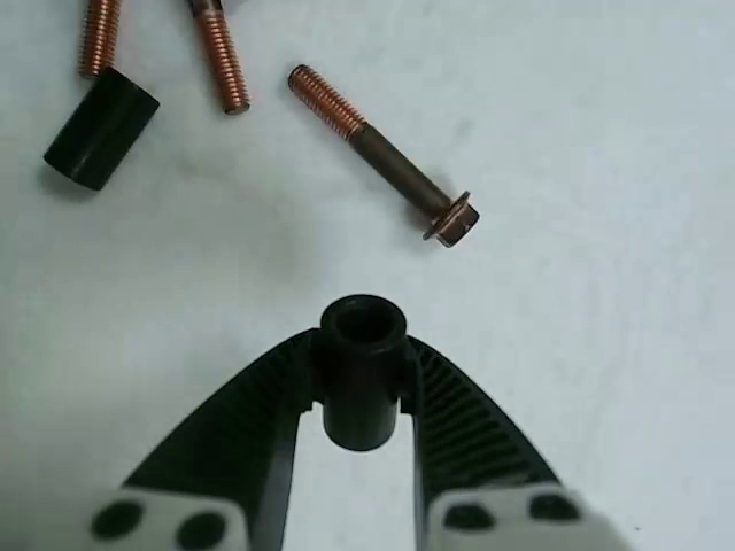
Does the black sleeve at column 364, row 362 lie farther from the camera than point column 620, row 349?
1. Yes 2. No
2
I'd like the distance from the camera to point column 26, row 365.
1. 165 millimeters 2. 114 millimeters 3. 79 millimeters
1
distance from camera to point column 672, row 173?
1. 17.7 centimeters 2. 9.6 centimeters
1
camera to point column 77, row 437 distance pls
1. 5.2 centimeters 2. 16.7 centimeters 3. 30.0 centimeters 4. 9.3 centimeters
2
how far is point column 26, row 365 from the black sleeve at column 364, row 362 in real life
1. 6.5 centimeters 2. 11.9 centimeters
2
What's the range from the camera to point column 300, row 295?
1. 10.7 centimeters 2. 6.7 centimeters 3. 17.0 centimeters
3
